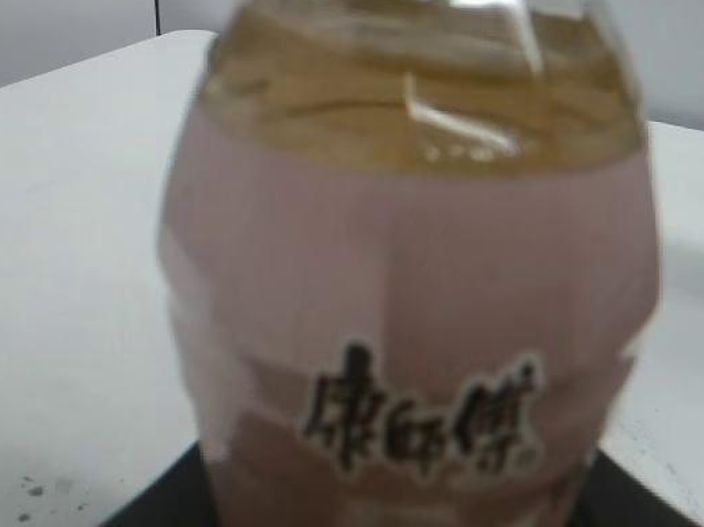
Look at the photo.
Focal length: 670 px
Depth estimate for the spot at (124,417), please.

Roughly 28.0 cm from the viewpoint.

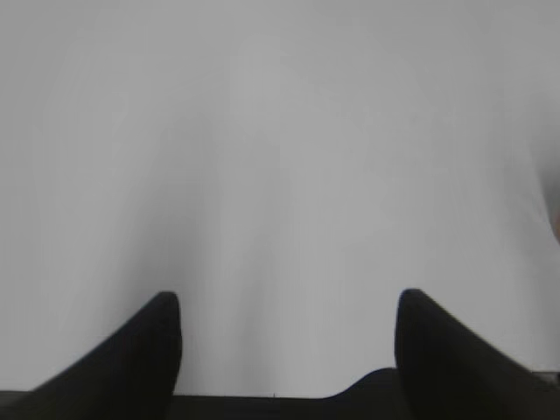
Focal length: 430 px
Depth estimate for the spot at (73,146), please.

Roughly 37.4 cm from the viewpoint.

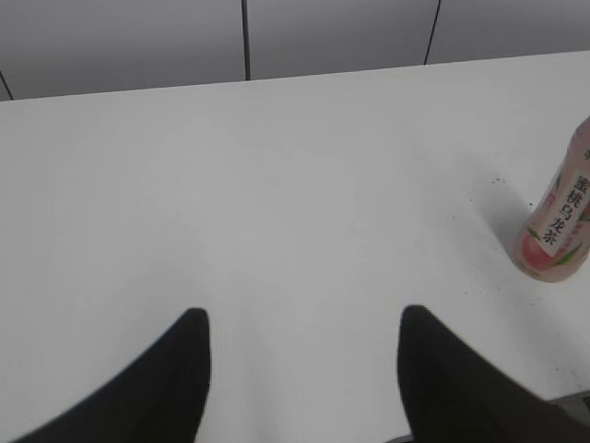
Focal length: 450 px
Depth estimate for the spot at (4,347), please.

Roughly 35.0 cm from the viewpoint.

